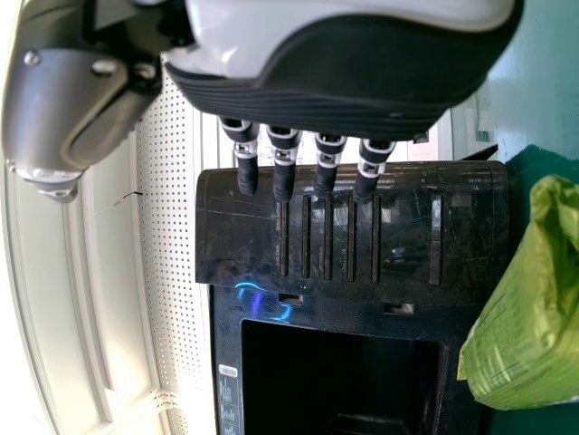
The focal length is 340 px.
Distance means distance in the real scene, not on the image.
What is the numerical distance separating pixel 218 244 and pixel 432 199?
0.181 metres

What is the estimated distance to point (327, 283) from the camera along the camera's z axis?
25.6 cm

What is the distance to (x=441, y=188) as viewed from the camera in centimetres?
23.0

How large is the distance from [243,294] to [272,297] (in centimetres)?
2.7

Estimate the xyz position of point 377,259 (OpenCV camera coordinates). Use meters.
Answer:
(0.046, 0.034, 0.242)

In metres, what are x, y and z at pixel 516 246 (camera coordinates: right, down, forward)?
(0.142, 0.024, 0.215)

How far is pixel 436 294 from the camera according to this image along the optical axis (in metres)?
0.229

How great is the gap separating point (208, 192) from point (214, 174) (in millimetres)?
17

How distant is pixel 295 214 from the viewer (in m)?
0.263

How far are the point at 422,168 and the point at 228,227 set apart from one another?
0.166 metres

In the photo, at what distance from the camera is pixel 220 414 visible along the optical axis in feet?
0.985

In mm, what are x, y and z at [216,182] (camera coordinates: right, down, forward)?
(-86, -26, 290)

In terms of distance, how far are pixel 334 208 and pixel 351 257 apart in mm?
39

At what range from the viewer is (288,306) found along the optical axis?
277 mm

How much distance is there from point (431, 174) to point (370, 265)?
0.261 feet

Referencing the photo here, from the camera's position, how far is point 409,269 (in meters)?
0.235

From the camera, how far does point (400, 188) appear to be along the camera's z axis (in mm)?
238

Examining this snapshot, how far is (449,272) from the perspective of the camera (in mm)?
226
